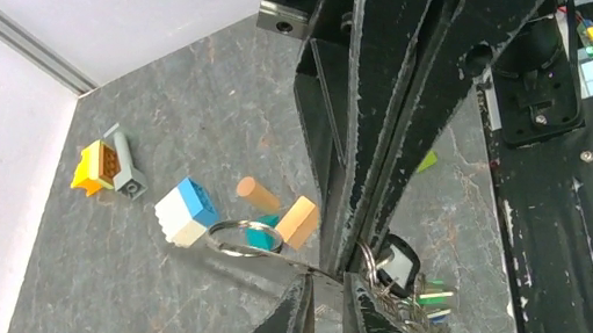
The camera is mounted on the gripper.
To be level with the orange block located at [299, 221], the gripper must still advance 10 in.
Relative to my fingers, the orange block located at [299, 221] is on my left.
